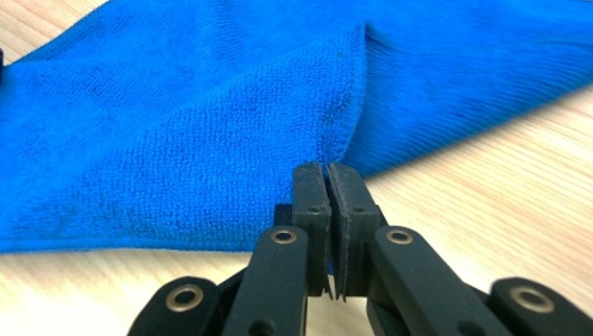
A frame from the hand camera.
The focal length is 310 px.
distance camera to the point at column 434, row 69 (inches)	5.5
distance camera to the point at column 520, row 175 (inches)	4.9
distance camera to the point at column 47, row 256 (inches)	5.6
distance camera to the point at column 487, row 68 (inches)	5.1
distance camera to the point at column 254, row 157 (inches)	4.8
